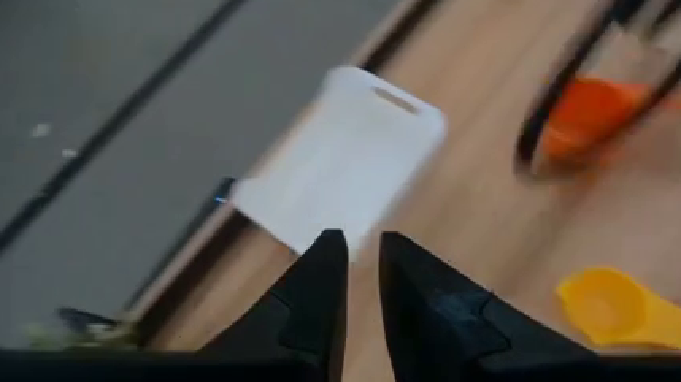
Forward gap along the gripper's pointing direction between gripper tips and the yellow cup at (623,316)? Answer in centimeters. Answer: approximately 28.6 centimeters
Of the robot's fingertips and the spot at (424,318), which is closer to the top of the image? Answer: the robot's fingertips
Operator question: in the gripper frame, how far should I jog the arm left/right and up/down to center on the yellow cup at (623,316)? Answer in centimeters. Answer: 25.4 centimeters to the right, 22.0 centimeters down
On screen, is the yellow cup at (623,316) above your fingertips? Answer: no
